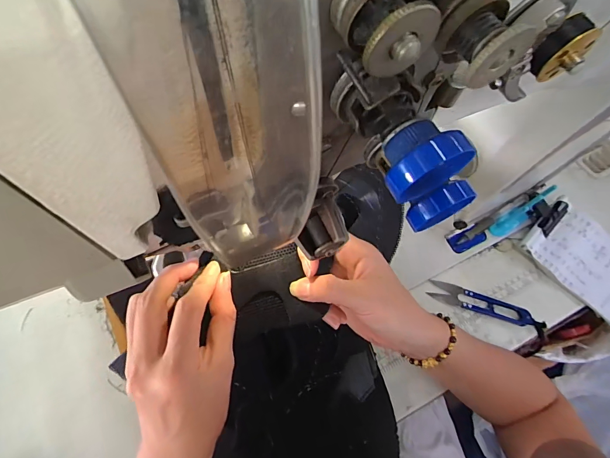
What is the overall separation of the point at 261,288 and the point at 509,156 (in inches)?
9.73

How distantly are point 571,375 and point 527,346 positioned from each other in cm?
19.3

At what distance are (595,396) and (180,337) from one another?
2.091 ft

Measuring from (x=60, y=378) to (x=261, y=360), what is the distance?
267mm

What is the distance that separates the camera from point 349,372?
0.374 m

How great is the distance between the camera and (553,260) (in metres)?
0.473

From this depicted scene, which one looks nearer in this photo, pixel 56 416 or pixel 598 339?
pixel 56 416

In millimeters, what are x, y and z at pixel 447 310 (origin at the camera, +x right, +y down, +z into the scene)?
(175, 100, 451)

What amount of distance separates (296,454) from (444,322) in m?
0.191

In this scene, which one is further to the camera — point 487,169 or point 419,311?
point 487,169

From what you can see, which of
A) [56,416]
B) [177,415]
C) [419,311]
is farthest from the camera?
[56,416]

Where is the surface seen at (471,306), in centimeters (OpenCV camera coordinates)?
(20.3, 9.5, 44.9)

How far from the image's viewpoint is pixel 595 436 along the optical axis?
51.7 cm

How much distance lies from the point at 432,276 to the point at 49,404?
0.472 metres

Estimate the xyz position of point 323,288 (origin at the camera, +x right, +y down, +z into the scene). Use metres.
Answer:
(0.013, 0.041, 0.251)

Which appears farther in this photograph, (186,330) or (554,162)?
(554,162)

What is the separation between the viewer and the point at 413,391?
1.299 ft

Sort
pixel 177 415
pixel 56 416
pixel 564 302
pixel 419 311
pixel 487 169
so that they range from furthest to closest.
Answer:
pixel 564 302
pixel 56 416
pixel 487 169
pixel 419 311
pixel 177 415

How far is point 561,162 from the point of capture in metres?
0.451

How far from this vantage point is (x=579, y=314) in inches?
17.90

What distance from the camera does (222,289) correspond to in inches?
9.77

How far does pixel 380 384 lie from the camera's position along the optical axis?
38.4 cm

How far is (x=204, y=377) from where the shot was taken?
0.223m
